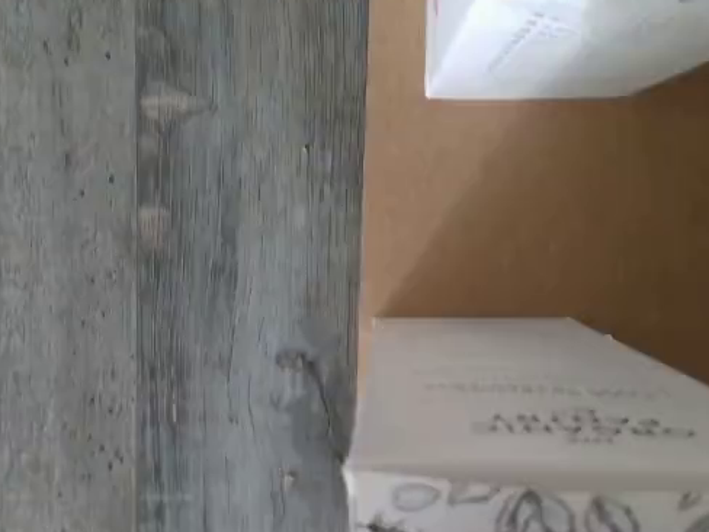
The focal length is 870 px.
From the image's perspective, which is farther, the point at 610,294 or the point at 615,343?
the point at 610,294

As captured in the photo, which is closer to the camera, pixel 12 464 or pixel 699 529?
pixel 699 529

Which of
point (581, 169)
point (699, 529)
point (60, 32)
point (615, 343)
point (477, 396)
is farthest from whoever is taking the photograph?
point (60, 32)

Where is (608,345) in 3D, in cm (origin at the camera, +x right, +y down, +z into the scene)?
(6.2, 1.9, 21.5)

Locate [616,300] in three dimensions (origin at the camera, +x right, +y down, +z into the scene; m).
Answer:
(0.085, 0.011, 0.283)

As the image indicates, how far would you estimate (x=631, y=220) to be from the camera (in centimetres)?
28.1

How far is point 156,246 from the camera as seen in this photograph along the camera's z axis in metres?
0.36

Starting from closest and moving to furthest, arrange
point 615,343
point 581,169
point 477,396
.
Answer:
point 477,396 → point 615,343 → point 581,169

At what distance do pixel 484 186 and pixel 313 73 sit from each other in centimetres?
10.5

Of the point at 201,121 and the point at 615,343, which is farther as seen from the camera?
the point at 201,121

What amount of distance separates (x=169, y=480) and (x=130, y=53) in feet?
0.57

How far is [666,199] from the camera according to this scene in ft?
0.92

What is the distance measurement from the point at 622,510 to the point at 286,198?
0.27 m

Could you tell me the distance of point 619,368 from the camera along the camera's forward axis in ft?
0.59

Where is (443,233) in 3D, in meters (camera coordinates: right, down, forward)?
(0.029, -0.011, 0.285)

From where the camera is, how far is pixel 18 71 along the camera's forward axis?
0.35 meters

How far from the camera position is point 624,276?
0.927 ft

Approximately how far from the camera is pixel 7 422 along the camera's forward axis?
1.187 ft

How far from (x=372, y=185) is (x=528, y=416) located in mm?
163

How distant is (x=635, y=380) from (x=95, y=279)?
250mm

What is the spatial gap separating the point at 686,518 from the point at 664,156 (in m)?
0.20

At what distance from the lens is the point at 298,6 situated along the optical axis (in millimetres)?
351

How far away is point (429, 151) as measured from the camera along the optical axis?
0.28 metres
